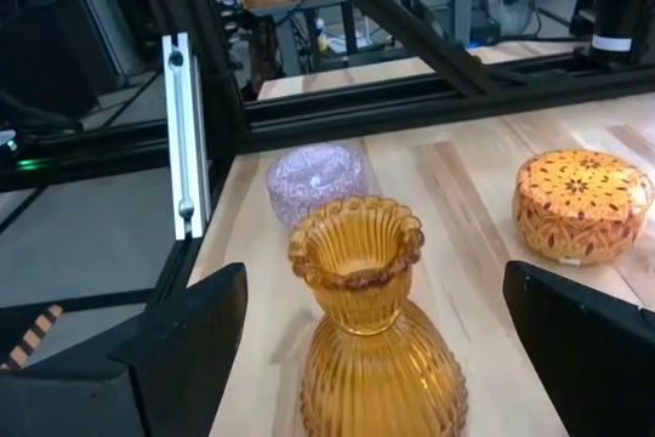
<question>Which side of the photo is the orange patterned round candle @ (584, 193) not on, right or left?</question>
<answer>Left.</answer>
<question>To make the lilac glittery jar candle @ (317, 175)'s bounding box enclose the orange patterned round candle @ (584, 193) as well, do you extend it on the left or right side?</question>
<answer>Right.</answer>
